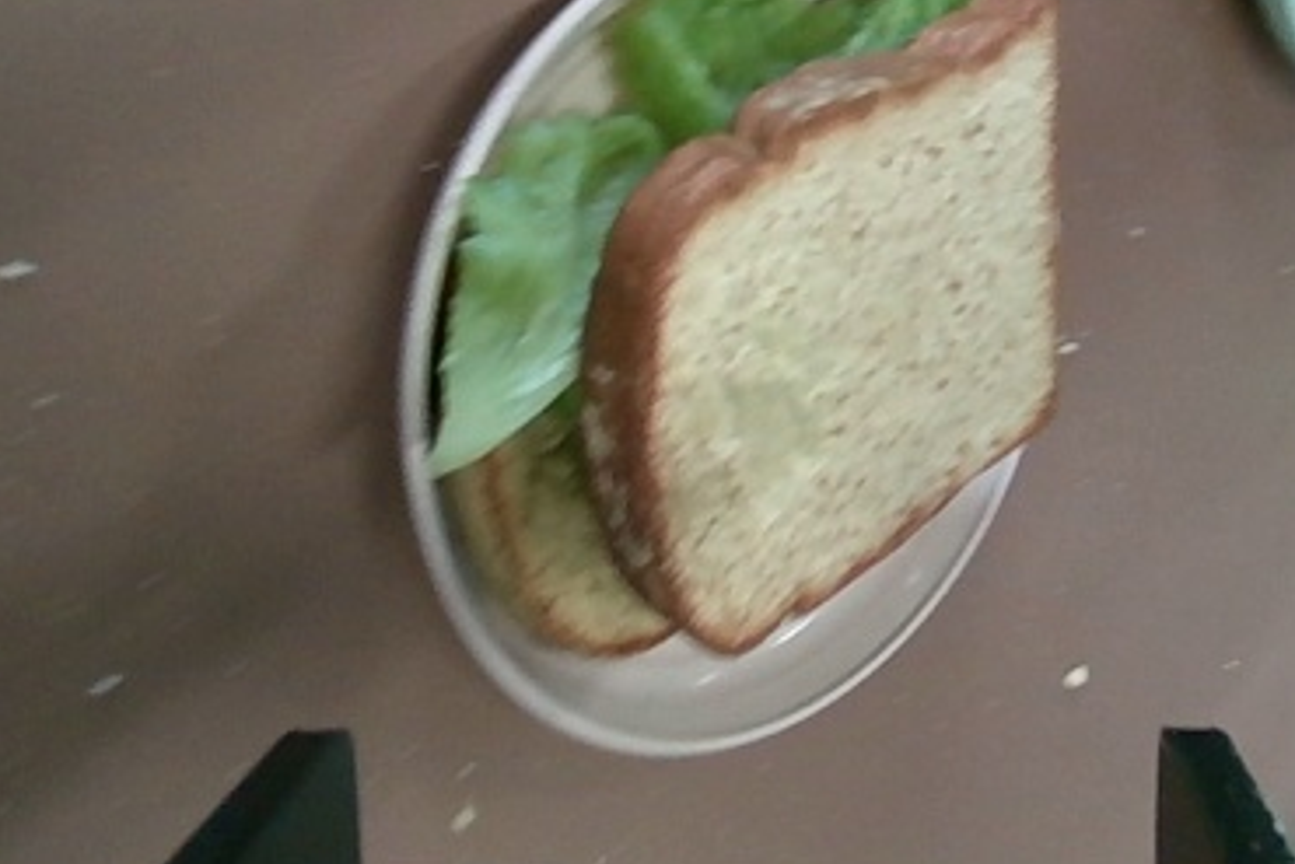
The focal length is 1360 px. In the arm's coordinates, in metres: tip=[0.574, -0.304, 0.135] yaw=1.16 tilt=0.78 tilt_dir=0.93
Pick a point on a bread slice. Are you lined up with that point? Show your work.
Bread slice: pixel (824, 285)
Going straight down, the gripper lands at: (292, 445)
Offset right in the image ≈ 0.083 m
Offset up in the image ≈ 0.027 m
Image right, in the arm's axes = (cos(yaw), sin(yaw)) = (cos(1.16), sin(1.16)) = (0.399, 0.917)
Image up, in the arm's axes = (-sin(yaw), cos(yaw)) = (-0.917, 0.399)
Move = offset right × image right + offset up × image up = 0.083 × (0.399, 0.917) + 0.027 × (-0.917, 0.399) = (0.008, 0.087) m
Target = tip + move = (0.574, -0.304) + (0.008, 0.087) = (0.582, -0.217) m
Distance to move = √(0.008² + 0.087²) = 0.087 m
Lined up (within 0.02 m)? 0.087 ≥ 0.02, so no
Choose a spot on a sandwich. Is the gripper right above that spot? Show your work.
Sandwich: pixel (754, 292)
Going straight down, the gripper lands at: (292, 445)
Offset right in the image ≈ 0.063 m
Offset up in the image ≈ 0.031 m
Image right, in the arm's axes = (cos(yaw), sin(yaw)) = (cos(1.16), sin(1.16)) = (0.399, 0.917)
Image up, in the arm's axes = (-sin(yaw), cos(yaw)) = (-0.917, 0.399)
Move = offset right × image right + offset up × image up = 0.063 × (0.399, 0.917) + 0.031 × (-0.917, 0.399) = (-0.003, 0.070) m
Target = tip + move = (0.574, -0.304) + (-0.003, 0.070) = (0.571, -0.234) m
Distance to move = √((-0.003)² + 0.070²) = 0.070 m
Lined up (within 0.02 m)? 0.070 ≥ 0.02, so no
